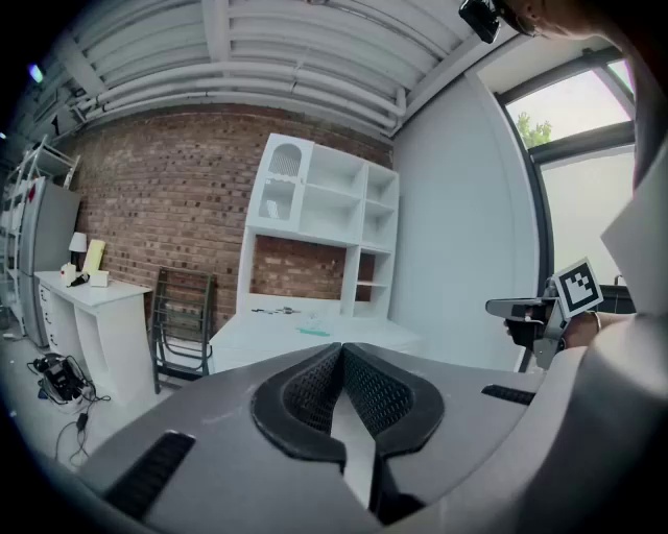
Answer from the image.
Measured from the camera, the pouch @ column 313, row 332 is 724 millimetres away.
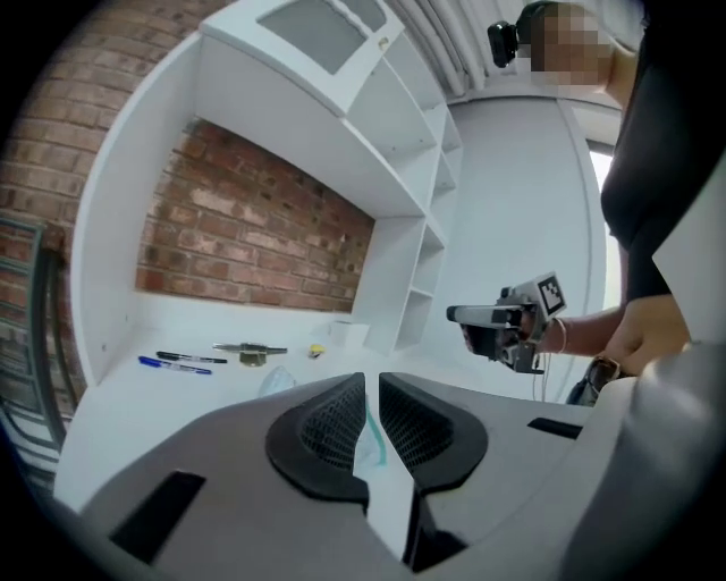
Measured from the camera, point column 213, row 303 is 343 millimetres away.
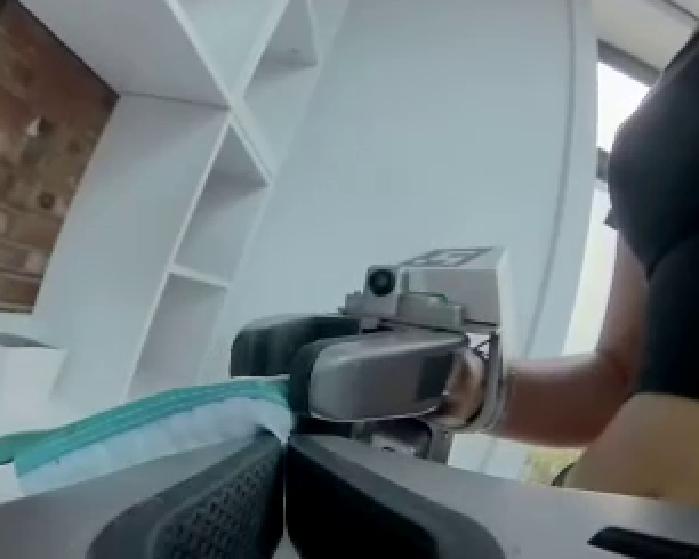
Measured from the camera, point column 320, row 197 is 921 millimetres away.
